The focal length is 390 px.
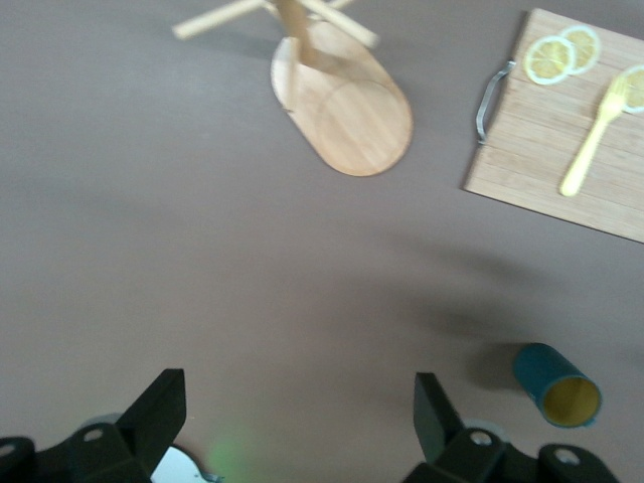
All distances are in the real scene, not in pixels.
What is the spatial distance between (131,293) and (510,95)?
2.047ft

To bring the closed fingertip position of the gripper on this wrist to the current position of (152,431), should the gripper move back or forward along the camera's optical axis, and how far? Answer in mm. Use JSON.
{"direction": "back", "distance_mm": 42}

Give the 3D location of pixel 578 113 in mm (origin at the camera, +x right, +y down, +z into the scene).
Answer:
(337, -176, 514)

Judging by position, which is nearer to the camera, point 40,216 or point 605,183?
point 605,183

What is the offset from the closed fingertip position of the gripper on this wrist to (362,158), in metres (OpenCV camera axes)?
(0.063, -0.184, 0.381)

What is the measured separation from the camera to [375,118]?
53.1 cm

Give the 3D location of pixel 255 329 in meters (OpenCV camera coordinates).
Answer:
(-0.111, 0.133, 0.620)

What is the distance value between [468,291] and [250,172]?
0.37m

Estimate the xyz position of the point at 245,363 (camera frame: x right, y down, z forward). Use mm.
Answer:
(-131, 192, 635)

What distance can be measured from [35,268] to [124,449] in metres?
0.65

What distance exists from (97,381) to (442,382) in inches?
22.66

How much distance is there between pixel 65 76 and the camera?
21.28 inches

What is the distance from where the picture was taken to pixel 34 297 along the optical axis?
62.0 cm

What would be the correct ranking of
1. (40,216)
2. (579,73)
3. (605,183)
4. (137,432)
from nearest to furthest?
1. (137,432)
2. (579,73)
3. (605,183)
4. (40,216)

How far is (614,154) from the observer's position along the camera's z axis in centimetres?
52.6

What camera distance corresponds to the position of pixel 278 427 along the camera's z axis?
661mm

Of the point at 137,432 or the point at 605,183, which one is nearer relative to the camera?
the point at 137,432

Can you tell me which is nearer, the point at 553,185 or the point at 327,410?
the point at 553,185

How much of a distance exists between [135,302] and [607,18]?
2.543 ft

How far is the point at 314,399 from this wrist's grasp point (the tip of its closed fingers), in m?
0.52

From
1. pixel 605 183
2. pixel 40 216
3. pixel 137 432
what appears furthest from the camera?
pixel 40 216

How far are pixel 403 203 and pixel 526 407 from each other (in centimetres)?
40.1

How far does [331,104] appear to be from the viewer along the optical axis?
0.53 m

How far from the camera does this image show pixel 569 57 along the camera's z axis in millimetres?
496

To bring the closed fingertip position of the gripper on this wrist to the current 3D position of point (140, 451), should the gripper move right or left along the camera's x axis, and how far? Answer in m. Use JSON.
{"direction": "left", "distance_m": 0.045}

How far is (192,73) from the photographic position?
1.755 ft

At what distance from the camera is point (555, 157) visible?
1.735ft
